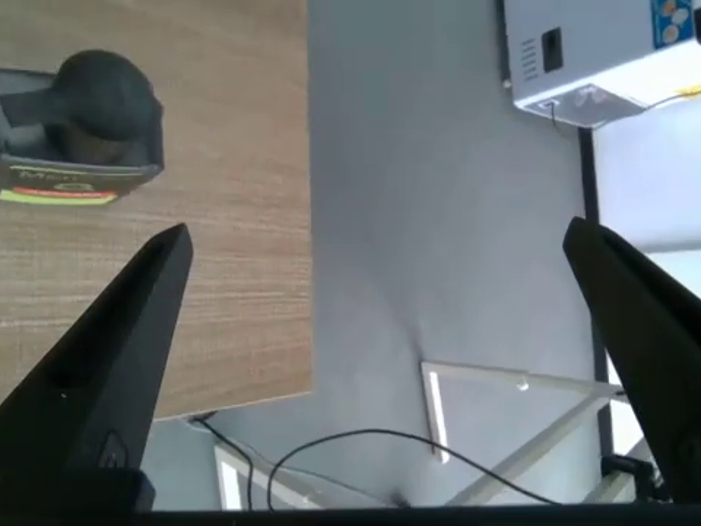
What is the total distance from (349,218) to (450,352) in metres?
0.654

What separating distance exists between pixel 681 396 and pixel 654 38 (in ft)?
6.159

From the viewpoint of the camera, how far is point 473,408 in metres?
1.783

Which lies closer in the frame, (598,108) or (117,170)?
(117,170)

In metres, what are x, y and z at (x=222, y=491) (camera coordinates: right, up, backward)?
(-0.303, -0.542, -1.117)

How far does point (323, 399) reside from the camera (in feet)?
4.325

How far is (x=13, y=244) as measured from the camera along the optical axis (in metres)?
0.238

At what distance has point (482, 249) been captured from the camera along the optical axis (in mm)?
1802

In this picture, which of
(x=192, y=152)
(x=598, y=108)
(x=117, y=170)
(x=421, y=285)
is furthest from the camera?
(x=598, y=108)

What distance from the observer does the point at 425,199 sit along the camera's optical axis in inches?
62.28

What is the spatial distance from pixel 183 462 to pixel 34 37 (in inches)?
40.72

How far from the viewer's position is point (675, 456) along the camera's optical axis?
8.4 cm

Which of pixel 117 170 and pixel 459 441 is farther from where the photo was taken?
pixel 459 441

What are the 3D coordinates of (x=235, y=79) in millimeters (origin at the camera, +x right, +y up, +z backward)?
(-79, 126, -323)

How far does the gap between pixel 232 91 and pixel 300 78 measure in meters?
0.060

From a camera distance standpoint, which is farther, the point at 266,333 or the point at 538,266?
the point at 538,266

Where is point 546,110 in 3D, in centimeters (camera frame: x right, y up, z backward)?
(82.5, 64.3, -200.9)

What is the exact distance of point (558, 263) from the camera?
7.285ft

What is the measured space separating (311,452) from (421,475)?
0.486m

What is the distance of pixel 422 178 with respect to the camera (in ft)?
5.152

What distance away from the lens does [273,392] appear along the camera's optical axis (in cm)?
33.2

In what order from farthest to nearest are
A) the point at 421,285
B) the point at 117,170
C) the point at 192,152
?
the point at 421,285 > the point at 192,152 > the point at 117,170

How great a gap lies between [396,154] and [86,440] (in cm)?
148.1
